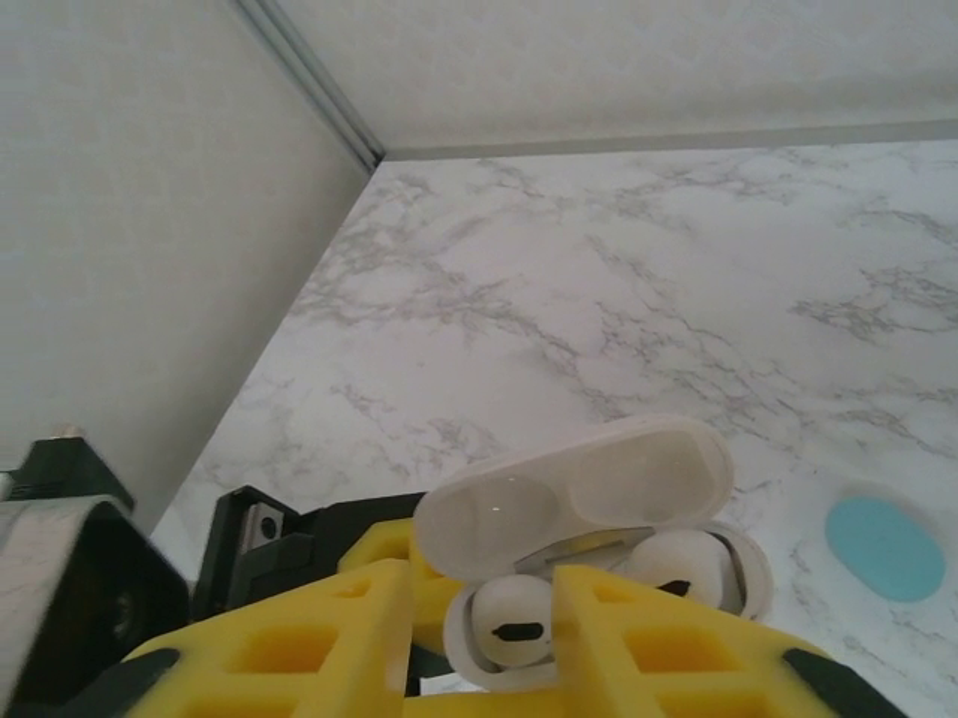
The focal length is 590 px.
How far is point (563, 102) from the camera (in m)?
0.630
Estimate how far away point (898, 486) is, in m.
0.351
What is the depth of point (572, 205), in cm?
59.9
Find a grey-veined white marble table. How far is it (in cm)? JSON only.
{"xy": [599, 299], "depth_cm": 52.3}
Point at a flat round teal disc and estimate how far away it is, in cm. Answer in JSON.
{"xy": [886, 546], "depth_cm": 31.9}
